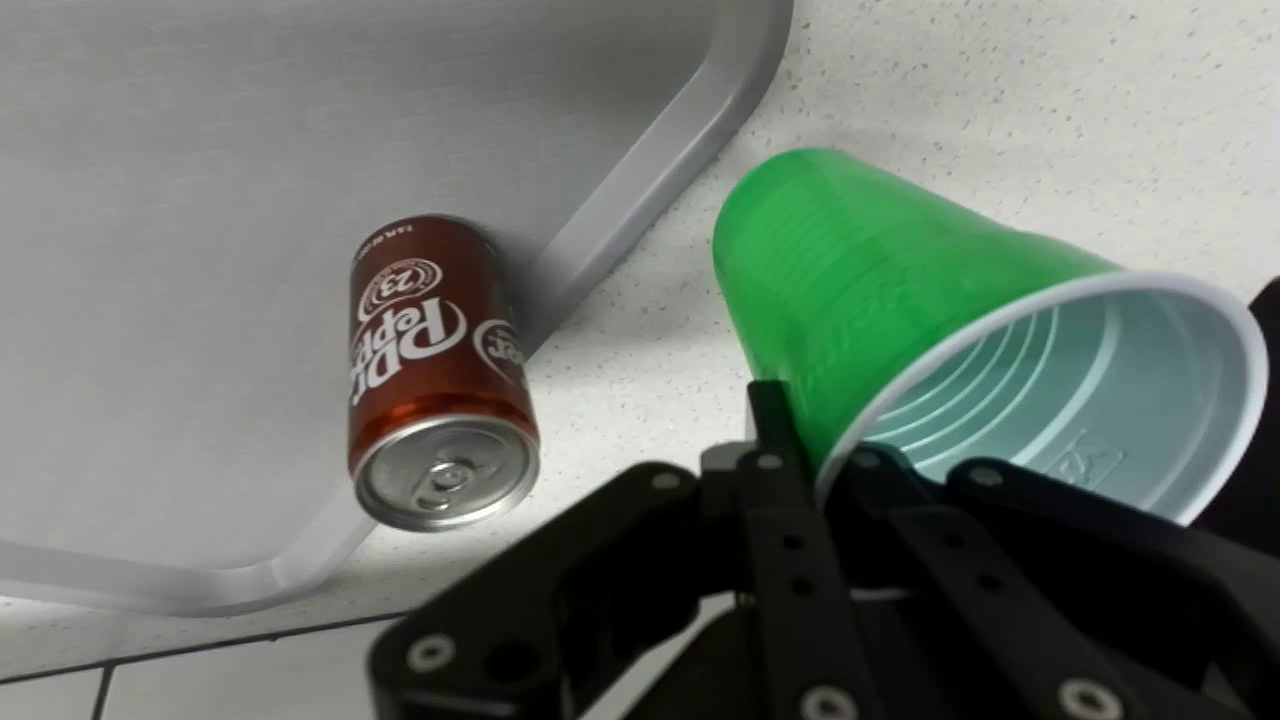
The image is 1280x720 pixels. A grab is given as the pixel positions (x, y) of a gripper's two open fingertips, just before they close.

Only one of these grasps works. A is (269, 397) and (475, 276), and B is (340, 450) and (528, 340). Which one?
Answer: B

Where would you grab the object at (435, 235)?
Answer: [[314, 420], [560, 389]]

